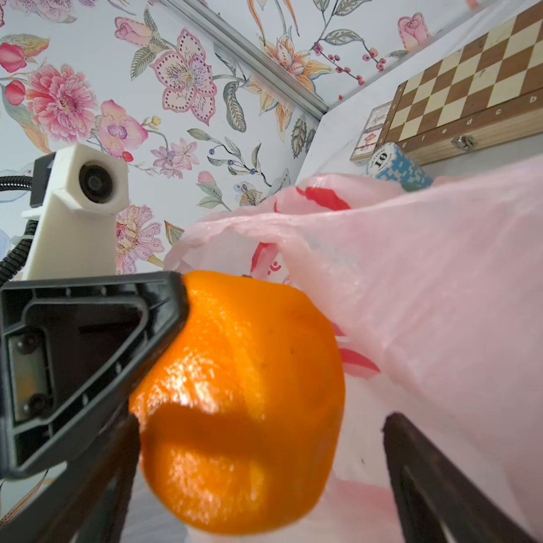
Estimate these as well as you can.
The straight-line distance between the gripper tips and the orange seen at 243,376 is 2.3 centimeters.
